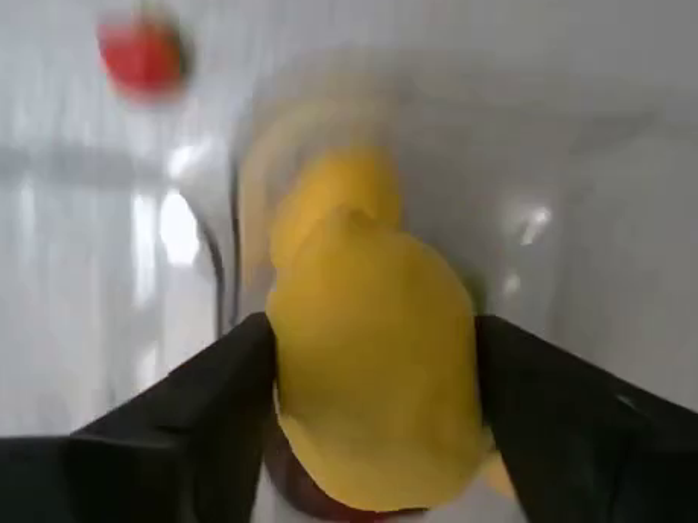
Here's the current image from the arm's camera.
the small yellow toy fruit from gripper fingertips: 1.9 cm
